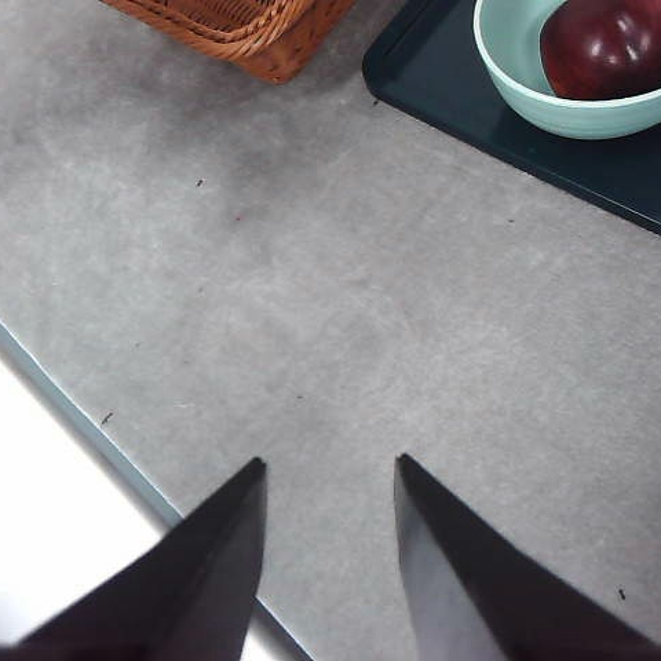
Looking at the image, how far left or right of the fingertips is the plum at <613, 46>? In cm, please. right 12.7 centimeters
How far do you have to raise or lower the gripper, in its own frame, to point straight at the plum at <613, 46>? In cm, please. up 8.9 centimeters
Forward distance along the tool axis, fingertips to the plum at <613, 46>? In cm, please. 20.1 centimeters
